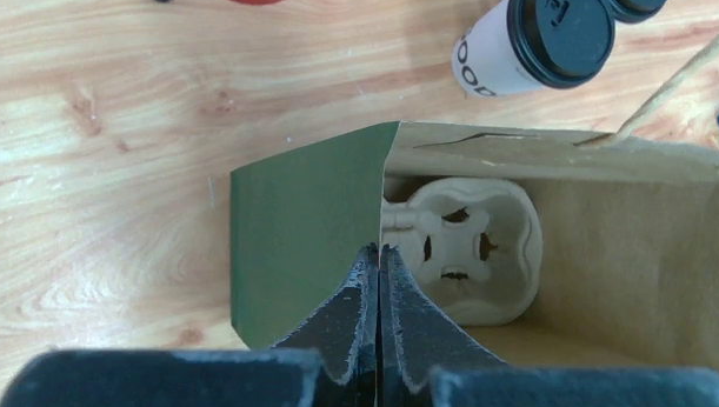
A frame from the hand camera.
Length of the straight line joining the spot at pixel (318, 221) and the spot at pixel (375, 281), in millimetres?
79 mm
In this picture, how far from the camera is the spot at pixel (714, 227), in millimetres?
256 mm
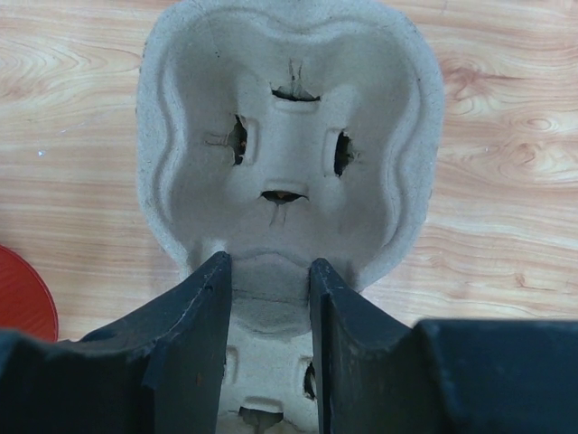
Length of the straight line joining the spot at pixel (539, 28) and the spot at pixel (23, 254), in millimetres?
324 mm
In this picture, how far from the camera is the spot at pixel (539, 28), in millimetres?
209 mm
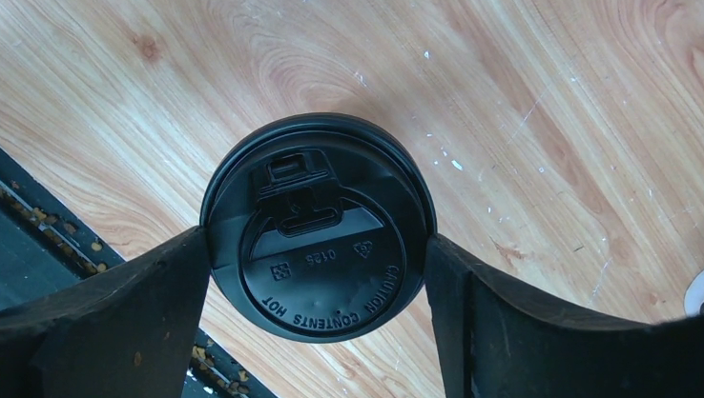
Length of the straight line joining the spot at pixel (274, 95) and the spot at pixel (366, 60), in millimetres?
58 mm
In this picture, how far from the camera is the spot at pixel (274, 95), in millimetres?
241 mm
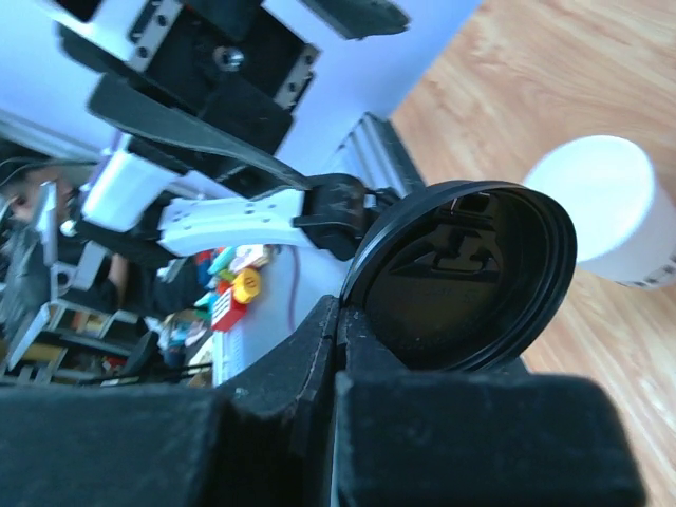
Length of the straight line joining the spot at pixel (364, 337) and the spot at pixel (381, 71), in millimetres?
727 mm
In this picture, how far from the camera is the spot at pixel (500, 252), in millimetres?
169 mm
